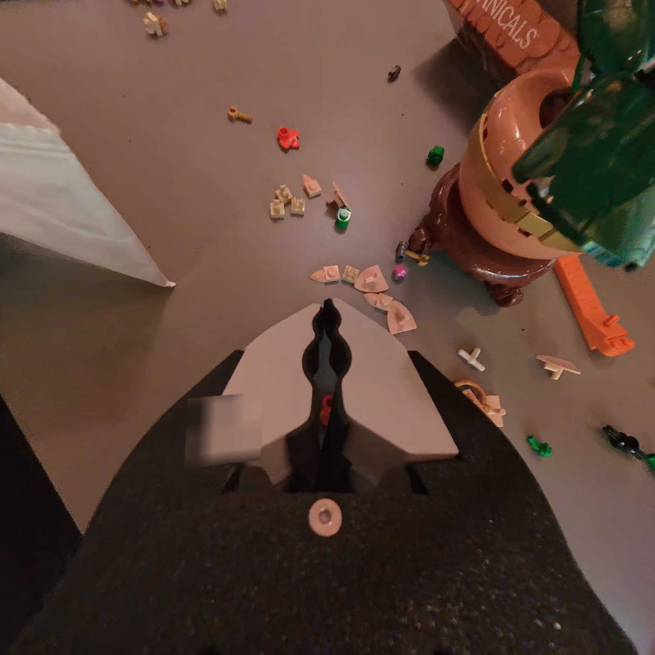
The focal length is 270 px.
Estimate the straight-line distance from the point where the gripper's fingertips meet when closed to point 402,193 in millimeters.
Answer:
98

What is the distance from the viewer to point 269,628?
0.038 m

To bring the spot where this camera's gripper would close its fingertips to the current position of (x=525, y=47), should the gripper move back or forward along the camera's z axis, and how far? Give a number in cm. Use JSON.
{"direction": "forward", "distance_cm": 2.2}

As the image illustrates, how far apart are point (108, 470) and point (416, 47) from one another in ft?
1.121

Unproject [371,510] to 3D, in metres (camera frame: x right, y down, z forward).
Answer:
(0.008, 0.033, 0.050)

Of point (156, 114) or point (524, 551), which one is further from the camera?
point (156, 114)

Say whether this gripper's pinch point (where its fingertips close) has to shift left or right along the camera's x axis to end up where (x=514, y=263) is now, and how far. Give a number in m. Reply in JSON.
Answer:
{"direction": "right", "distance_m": 0.100}

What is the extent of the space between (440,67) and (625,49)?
0.169 m

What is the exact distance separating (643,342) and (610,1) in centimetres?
18.0

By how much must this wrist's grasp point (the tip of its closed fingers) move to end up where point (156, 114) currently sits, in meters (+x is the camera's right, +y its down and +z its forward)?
(-0.103, -0.120, 0.025)

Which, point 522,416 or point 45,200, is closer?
point 45,200

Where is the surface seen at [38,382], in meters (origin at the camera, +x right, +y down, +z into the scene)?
(-0.130, 0.025, 0.123)

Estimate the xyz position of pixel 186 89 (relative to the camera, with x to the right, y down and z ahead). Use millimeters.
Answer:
(-90, -153, 176)

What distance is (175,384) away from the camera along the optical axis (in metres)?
0.131

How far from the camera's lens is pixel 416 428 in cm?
6.9

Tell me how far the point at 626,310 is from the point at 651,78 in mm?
146

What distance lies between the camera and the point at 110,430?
12.2 centimetres

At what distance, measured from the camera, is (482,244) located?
144 mm

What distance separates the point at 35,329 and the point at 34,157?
0.101 m

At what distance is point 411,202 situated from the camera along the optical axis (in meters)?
0.178

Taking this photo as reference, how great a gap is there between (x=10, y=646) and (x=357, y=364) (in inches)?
6.87

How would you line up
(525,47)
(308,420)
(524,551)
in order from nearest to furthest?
(524,551)
(308,420)
(525,47)

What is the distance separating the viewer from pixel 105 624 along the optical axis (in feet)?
0.125

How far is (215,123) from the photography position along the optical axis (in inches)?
6.79

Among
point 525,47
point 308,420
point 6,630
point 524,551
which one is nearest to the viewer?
point 524,551

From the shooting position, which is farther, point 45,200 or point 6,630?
point 6,630

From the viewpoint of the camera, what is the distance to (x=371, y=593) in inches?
1.61
